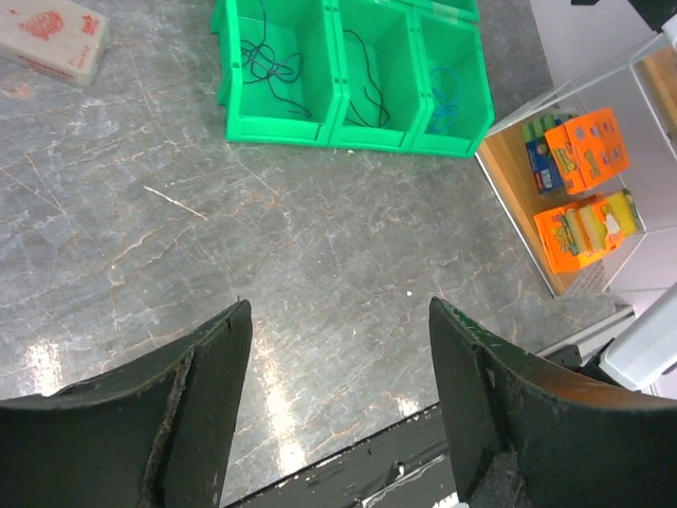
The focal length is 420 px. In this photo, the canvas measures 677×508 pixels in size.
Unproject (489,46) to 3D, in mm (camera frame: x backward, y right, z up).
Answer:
(-724, 253, 367)

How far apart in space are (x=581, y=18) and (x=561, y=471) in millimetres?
927

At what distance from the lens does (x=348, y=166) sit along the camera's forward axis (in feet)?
1.785

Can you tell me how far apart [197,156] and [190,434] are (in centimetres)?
41.3

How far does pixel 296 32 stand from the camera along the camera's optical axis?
528mm

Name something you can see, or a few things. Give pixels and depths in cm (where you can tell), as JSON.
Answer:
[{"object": "bin", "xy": [317, 132], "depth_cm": 48.2}, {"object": "blue cable", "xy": [444, 90]}]

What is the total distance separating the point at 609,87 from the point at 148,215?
73.0 cm

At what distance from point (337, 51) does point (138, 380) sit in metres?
0.465

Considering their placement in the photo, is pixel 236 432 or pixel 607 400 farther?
pixel 236 432

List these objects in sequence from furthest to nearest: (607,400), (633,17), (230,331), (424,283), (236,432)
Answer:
1. (633,17)
2. (424,283)
3. (236,432)
4. (230,331)
5. (607,400)

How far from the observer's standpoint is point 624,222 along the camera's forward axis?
0.647 metres

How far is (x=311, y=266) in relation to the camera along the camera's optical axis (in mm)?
498

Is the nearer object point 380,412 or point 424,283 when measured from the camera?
point 380,412

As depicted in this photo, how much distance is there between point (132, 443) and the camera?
6.5 centimetres

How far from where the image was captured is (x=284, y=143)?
18.76 inches

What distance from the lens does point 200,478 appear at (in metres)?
0.095

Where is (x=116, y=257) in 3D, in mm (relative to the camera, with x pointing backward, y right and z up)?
(-401, -222, -3)

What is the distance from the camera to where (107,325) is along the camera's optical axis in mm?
389
